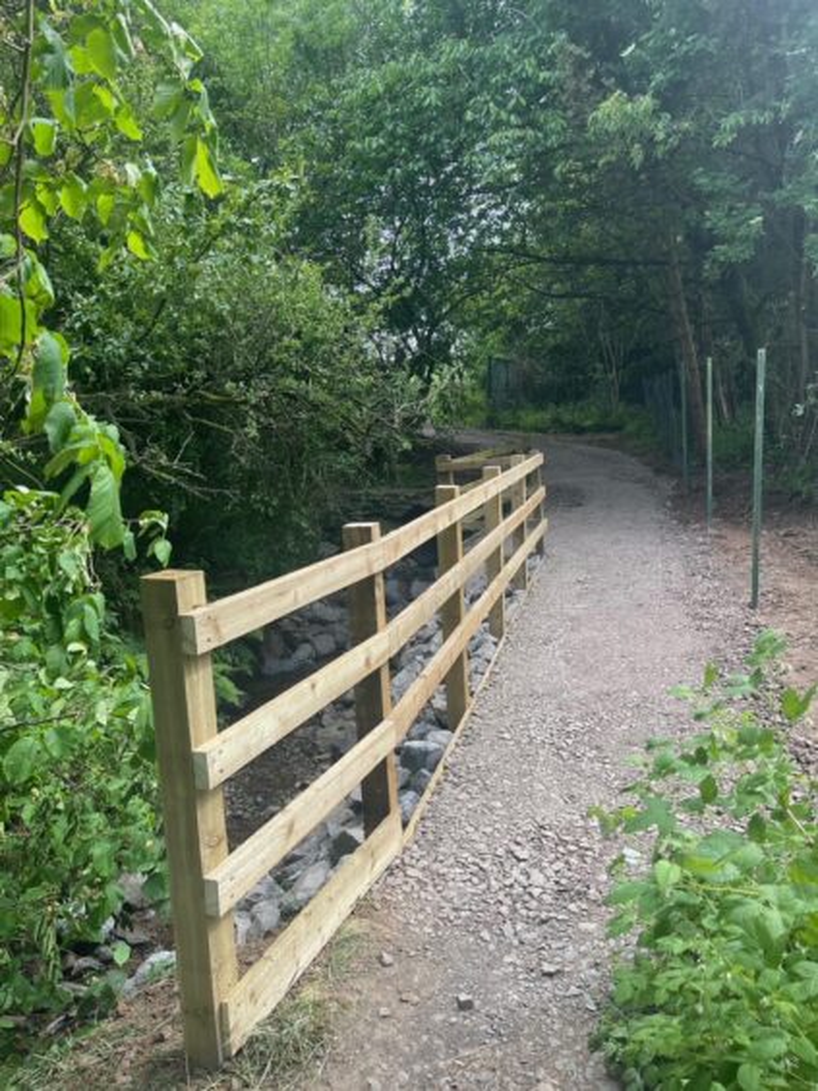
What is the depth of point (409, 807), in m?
4.20
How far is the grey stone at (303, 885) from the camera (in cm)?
390.6
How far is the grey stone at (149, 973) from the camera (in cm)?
327.3
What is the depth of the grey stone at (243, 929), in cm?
364.3
